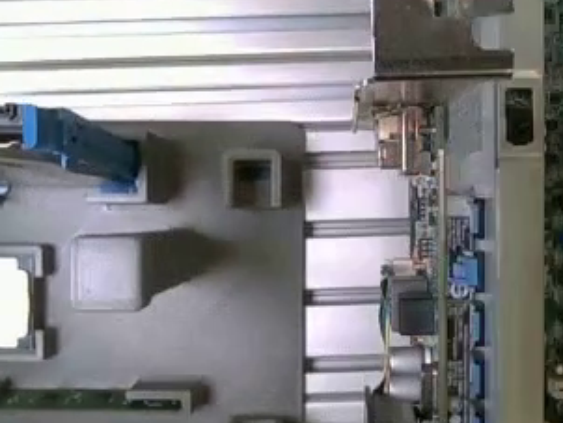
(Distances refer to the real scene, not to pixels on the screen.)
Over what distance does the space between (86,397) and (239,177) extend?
0.151 meters

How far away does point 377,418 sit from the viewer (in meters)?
0.142

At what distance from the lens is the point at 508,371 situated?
248 millimetres

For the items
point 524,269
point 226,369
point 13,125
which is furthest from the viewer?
point 226,369

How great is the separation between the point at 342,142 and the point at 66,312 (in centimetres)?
18.7

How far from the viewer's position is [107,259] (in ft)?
0.948

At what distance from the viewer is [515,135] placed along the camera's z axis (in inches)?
9.83

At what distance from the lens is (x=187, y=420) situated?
16.69 inches

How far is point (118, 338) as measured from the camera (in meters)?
0.430

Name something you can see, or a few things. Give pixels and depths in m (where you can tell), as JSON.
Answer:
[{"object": "gpu", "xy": [420, 351]}, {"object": "holder", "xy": [109, 351], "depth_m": 0.430}]

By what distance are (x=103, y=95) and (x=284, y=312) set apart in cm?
16.4

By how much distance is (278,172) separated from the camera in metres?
0.387

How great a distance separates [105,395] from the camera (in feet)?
1.378

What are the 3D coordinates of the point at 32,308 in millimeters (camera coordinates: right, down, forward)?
(-139, 55, 423)

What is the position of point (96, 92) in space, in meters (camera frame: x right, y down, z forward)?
(-0.107, -0.069, 0.441)

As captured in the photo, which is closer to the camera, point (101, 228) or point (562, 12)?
point (562, 12)

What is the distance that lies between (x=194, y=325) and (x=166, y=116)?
4.81 inches

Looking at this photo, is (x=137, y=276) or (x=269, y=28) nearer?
(x=137, y=276)
